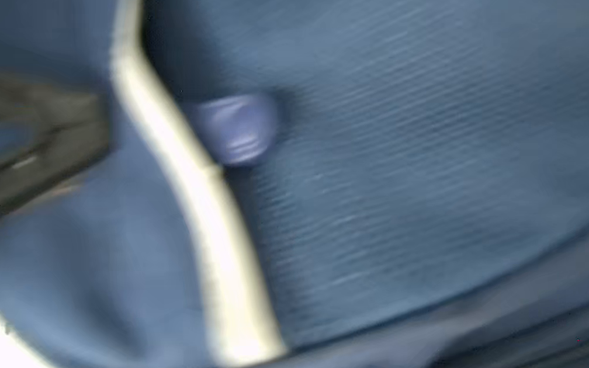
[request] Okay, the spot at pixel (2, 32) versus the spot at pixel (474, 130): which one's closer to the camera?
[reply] spot at pixel (474, 130)
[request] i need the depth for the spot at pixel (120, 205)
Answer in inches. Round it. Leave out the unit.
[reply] 3
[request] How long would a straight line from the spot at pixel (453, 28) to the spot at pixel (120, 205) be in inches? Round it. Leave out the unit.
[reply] 3
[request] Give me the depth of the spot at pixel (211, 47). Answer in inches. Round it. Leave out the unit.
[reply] 3
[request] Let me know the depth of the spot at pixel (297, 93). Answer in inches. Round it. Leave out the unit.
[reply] 3
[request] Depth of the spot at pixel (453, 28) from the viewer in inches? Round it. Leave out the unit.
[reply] 3
